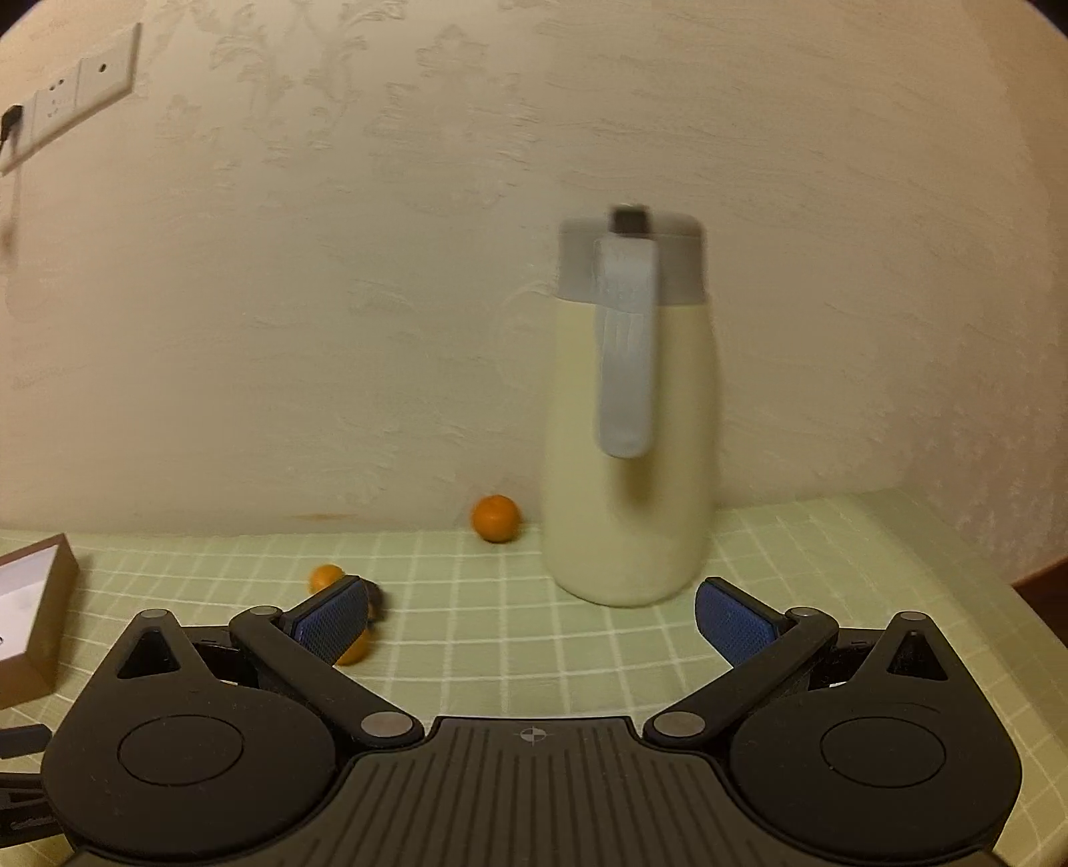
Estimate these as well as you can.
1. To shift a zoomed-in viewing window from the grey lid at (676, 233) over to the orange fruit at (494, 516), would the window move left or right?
left
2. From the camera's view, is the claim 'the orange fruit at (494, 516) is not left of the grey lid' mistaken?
yes
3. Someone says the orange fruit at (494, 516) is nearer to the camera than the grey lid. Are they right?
no
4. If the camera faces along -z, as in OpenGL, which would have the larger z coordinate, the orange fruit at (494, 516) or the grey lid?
the grey lid
